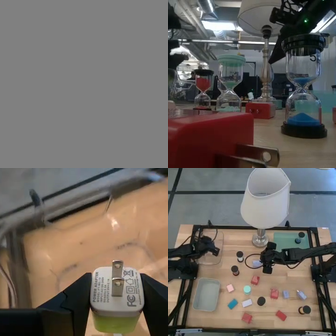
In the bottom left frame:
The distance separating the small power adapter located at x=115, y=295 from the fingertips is 0.9 inches.
